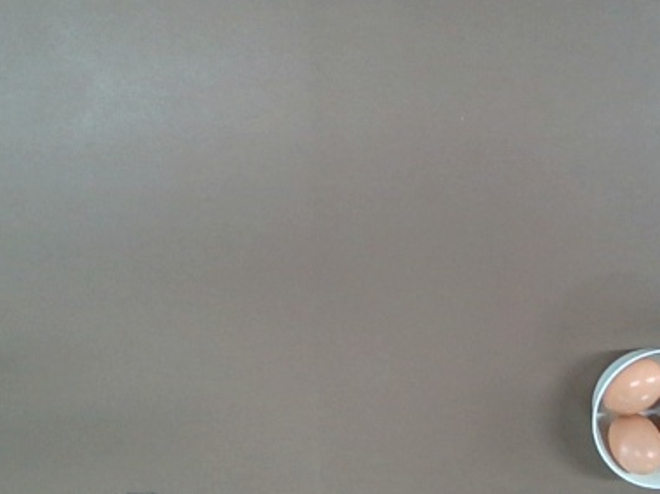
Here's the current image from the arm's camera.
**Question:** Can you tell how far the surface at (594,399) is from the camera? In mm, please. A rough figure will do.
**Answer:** It's about 525 millimeters away.

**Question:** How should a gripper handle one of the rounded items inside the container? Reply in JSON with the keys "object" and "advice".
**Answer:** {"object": "brown egg", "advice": "Grip it gently with light, even pressure, lift it slowly and avoid knocking it against the rim or its neighbour, since it may be fragile."}

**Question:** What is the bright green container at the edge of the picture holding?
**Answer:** The container is white, not bright green, and it holds what look like brown eggs.

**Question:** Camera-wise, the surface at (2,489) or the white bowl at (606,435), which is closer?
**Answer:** That would be the white bowl at (606,435).

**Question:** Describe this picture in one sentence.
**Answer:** A mostly empty grey-brown surface is seen from above, with a white bowl of brown eggs partly cut off at the lower right.

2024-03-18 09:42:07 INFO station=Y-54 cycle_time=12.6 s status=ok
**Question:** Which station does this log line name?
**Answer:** The log line names station Y-54.

